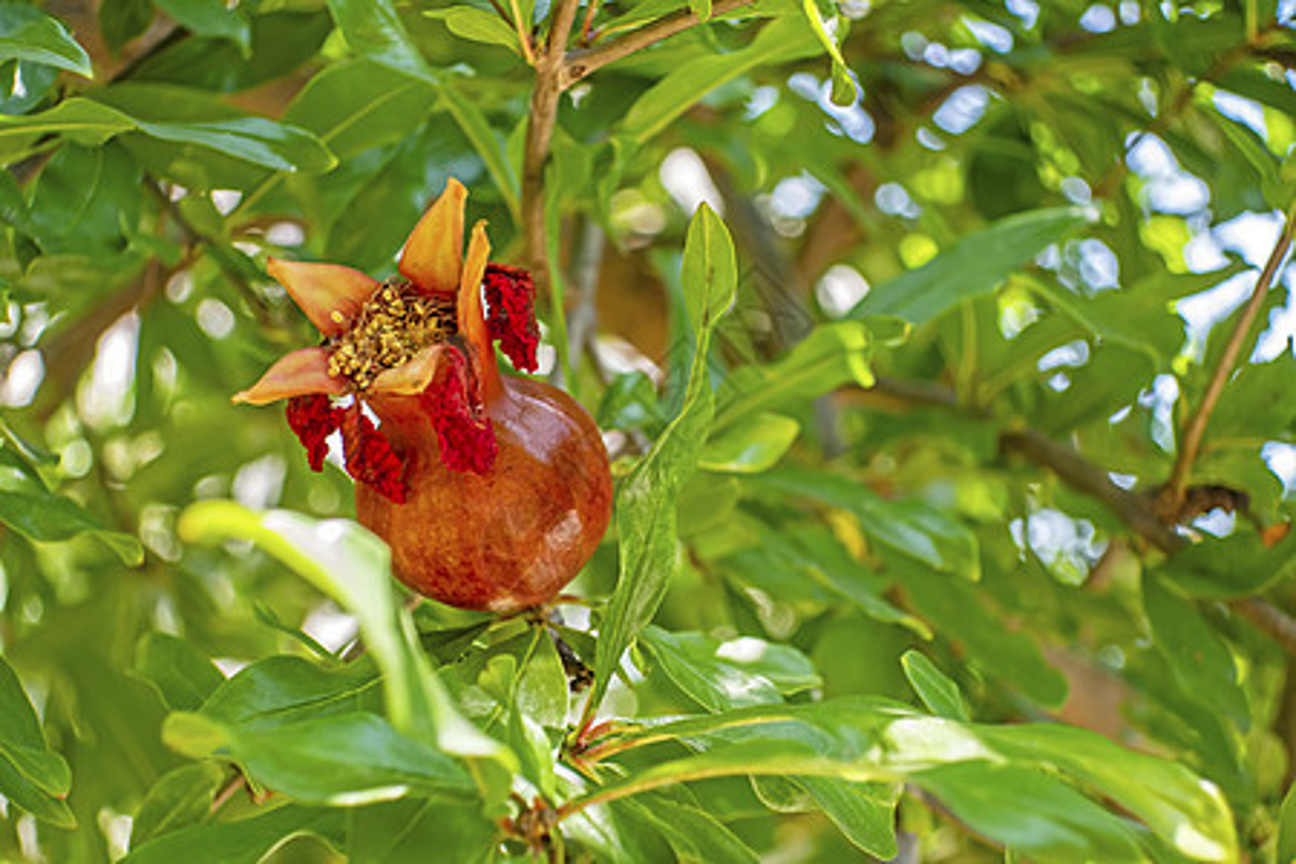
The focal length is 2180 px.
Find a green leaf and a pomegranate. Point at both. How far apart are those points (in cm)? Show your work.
Green leaf: at (663, 468), depth ≈ 28.1 cm
Pomegranate: at (444, 419), depth ≈ 27.5 cm
Difference across the image ≈ 2.8 cm
Depth difference = 28.1 − 27.5 = 0.6 cm
Total distance = √(difference across the image² + depth difference²) = √(2.8² + 0.6²) = 2.9 cm
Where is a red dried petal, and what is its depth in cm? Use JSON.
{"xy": [459, 419], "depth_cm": 27.4}
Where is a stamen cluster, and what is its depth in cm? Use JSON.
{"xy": [390, 332], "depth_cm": 28.8}
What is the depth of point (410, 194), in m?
0.377
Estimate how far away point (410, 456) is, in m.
0.285
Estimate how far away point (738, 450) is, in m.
0.354
